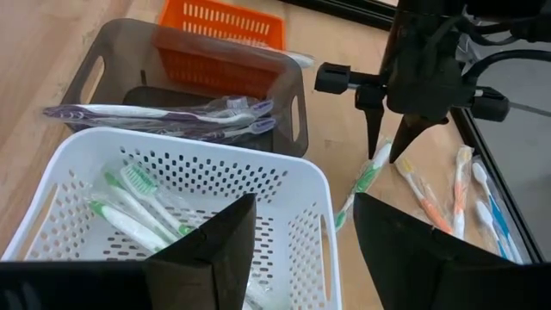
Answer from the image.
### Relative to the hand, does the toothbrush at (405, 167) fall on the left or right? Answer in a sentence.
The toothbrush at (405, 167) lies to the gripper's right.

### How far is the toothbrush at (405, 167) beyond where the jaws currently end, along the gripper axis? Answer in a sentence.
The axial distance from the jaws to the toothbrush at (405, 167) is 0.254 metres.

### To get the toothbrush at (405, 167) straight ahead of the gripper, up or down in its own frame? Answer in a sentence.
In the gripper's frame, the vertical direction toward the toothbrush at (405, 167) is down.

